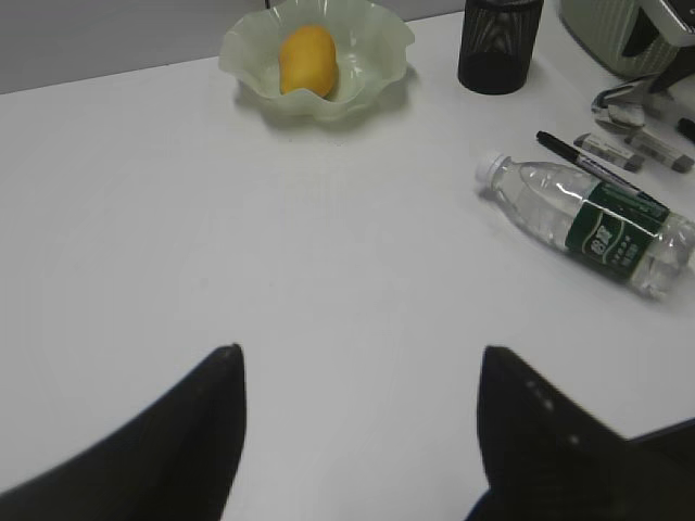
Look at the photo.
- pixel <313, 109> distance from lens: 555 millimeters
- more distant of pixel <201, 143> / pixel <427, 422>: pixel <201, 143>
- lens-to-pixel <147, 237> distance: 479 millimeters
- distance from camera to pixel <39, 104>: 621 millimeters
- range pixel <147, 237> to pixel <427, 422>: 290 millimeters
- pixel <280, 246> depth (from camera): 464 millimeters
